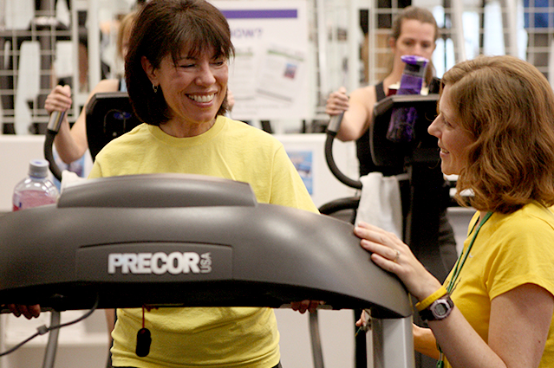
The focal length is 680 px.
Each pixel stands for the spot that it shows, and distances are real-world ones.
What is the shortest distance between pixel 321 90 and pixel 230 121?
2460mm

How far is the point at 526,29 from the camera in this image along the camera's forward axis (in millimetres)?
3607

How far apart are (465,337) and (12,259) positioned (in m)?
0.65

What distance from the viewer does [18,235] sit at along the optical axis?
0.87 m

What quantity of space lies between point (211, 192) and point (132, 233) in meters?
0.12

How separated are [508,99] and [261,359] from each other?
0.66 metres

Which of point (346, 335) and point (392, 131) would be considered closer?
point (392, 131)

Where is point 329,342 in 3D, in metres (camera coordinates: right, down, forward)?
(0.28, 0.84, 3.57)

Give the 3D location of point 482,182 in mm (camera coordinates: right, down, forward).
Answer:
(347, -3, 1136)

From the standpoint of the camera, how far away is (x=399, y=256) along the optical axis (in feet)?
3.15

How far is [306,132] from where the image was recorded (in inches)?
161

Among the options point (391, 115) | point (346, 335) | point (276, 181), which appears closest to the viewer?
point (276, 181)

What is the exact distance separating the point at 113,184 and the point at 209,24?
520mm

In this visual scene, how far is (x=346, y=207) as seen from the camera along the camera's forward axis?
7.48ft

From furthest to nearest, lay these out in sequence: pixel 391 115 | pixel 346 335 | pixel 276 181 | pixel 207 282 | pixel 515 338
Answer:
pixel 346 335
pixel 391 115
pixel 276 181
pixel 515 338
pixel 207 282

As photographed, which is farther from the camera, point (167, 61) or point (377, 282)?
point (167, 61)

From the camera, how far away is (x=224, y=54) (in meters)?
1.34

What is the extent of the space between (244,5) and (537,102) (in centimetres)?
259

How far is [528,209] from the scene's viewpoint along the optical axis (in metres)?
1.13

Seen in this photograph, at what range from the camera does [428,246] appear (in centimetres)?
213

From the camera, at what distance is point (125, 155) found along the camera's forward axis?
1354mm

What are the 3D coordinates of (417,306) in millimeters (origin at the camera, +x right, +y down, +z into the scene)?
(207, 181, 989)

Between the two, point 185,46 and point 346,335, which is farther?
point 346,335
